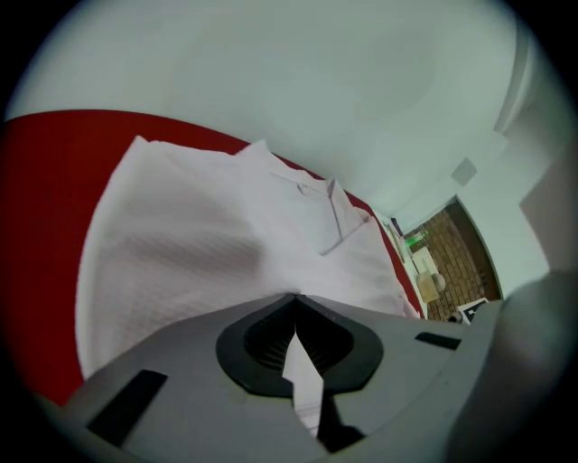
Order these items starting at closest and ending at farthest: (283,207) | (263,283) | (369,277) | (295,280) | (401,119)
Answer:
(263,283) < (295,280) < (283,207) < (369,277) < (401,119)

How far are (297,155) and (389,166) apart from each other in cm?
38.0

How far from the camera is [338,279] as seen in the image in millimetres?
153

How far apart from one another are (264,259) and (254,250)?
0.01 metres

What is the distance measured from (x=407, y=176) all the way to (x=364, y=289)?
680 mm

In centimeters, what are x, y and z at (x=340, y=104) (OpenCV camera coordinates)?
(9.4, -23.9, 20.1)

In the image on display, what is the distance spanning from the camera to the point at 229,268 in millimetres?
84

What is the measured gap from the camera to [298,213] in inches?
7.27

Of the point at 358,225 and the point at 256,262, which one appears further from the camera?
the point at 358,225

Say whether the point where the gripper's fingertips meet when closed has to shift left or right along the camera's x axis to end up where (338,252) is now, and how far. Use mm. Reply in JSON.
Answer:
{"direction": "right", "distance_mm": 56}

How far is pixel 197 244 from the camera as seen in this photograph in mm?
77

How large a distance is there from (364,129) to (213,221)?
369mm

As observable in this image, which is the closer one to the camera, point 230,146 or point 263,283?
point 263,283

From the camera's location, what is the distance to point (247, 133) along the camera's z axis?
0.676 feet

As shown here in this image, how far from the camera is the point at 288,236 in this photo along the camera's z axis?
140 mm

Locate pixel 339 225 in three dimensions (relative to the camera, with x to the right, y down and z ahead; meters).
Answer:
(0.088, -0.006, 0.247)

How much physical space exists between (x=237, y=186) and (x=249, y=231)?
5.1 centimetres

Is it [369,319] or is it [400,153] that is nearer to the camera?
[369,319]

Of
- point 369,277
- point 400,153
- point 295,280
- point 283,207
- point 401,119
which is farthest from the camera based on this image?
point 400,153

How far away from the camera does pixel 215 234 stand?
0.09m

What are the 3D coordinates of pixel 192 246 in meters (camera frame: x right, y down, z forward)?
(-0.062, 0.011, 0.074)

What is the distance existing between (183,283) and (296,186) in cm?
20.8

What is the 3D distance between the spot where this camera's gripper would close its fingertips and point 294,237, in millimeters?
57

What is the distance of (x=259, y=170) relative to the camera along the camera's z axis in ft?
0.54

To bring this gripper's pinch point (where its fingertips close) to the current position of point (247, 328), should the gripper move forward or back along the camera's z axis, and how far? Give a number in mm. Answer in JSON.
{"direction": "back", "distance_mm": 50}

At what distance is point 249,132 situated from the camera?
20.6cm

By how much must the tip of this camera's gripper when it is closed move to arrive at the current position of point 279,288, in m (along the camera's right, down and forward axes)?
(-0.018, -0.008, -0.011)
